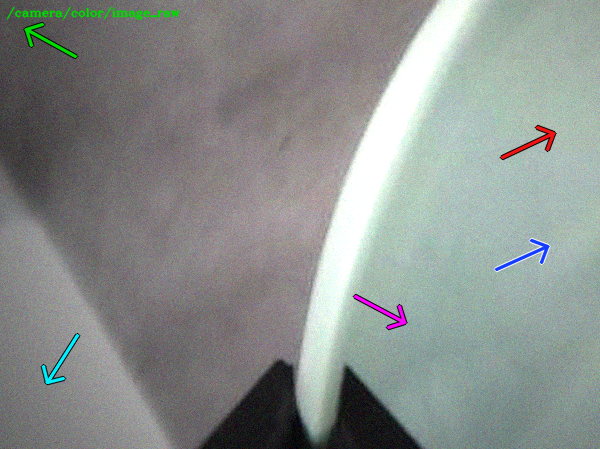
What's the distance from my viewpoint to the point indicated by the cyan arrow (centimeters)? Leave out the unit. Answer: 48.5
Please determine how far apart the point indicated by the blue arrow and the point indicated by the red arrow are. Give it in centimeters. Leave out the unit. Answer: 1.9
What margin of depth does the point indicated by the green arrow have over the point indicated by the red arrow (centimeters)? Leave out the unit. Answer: 45.6
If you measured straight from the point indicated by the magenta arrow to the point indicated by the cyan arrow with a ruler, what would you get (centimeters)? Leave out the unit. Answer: 40.9
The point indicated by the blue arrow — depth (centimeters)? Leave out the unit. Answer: 13.1
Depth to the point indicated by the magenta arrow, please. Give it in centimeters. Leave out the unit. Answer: 11.7
